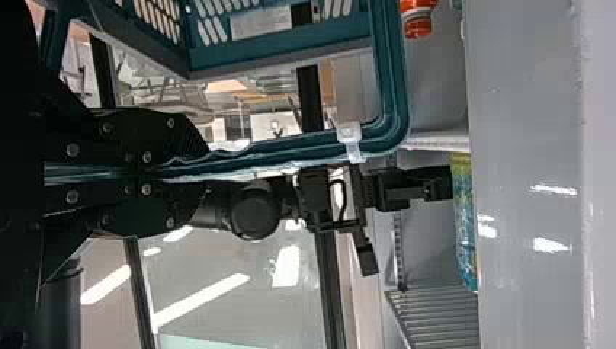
(1) Which of these two is further from the camera: the point at (594,211), the point at (459,99)?
A: the point at (594,211)
B: the point at (459,99)
Solution: B: the point at (459,99)
(2) does the point at (546,201) exceed 5 centimetres in distance from the camera
A: No
B: Yes
Solution: B: Yes
(3) depth of the point at (286,332) relative to the point at (544,61), how much more
A: 200.6 centimetres
B: 62.7 centimetres
C: 112.1 centimetres
Solution: B: 62.7 centimetres
(4) What is the distance between the camera and the point at (379,313)?
A: 42.6 centimetres
B: 60.8 centimetres
Solution: B: 60.8 centimetres
(5) Work out how far the point at (217,131) is from the camera's viewpoint.
A: 69.2 centimetres
B: 20.8 centimetres
C: 38.0 centimetres
D: 126.2 centimetres
Solution: A: 69.2 centimetres
(6) Next, the distance between the point at (594,211) and the point at (379,313).
A: 61.1 centimetres
B: 37.7 centimetres
C: 14.3 centimetres
D: 23.2 centimetres
Solution: A: 61.1 centimetres
